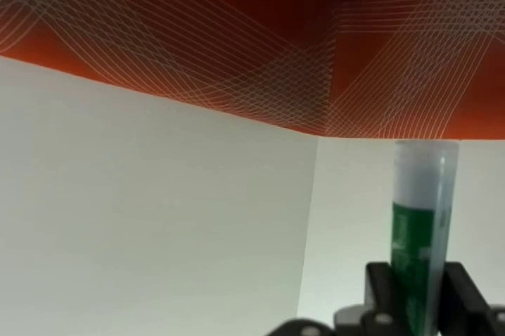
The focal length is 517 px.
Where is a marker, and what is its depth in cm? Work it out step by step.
Location: (415, 227)
Edges: (390, 246), (447, 251)
Span in the image = sqrt((447 - 390)^2 + (251 - 246)^2) = 57 px
True span: about 1.7 cm
Distance from the camera = focal length * true span / span in the image = 517 * 1.7 / 57 = 15.4 cm
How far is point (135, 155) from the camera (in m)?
1.18
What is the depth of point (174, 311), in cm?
135.6
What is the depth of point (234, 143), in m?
1.40
